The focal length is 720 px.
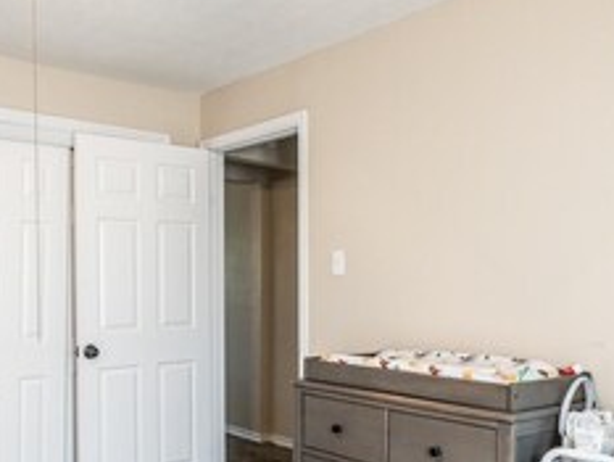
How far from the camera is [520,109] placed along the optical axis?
9.08 feet

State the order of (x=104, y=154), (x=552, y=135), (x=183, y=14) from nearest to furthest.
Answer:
(x=552, y=135) → (x=183, y=14) → (x=104, y=154)

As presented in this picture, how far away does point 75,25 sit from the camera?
129 inches

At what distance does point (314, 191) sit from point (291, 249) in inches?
83.7

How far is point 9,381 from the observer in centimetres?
357

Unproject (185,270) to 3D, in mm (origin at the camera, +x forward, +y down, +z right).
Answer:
(4131, 242, -708)

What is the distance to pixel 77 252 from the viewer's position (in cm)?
371

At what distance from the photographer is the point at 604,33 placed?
8.38ft

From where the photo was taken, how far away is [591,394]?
234 cm

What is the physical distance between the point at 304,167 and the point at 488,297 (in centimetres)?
125

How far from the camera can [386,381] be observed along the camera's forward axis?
8.20 ft

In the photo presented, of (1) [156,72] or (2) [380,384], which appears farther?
(1) [156,72]

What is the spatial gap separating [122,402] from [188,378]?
44 centimetres

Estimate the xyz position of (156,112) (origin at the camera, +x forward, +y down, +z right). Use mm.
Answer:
(4266, -661, -881)

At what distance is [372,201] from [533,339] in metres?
0.99

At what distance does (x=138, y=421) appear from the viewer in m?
3.83

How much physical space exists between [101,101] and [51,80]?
0.29m

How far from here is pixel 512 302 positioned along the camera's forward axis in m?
2.71

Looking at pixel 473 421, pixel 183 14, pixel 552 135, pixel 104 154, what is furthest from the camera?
pixel 104 154

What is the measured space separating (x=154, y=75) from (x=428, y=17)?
1597mm

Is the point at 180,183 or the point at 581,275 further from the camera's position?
the point at 180,183

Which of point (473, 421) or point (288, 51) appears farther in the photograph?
point (288, 51)

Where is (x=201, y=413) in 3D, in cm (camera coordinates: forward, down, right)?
(412, 108, -63)
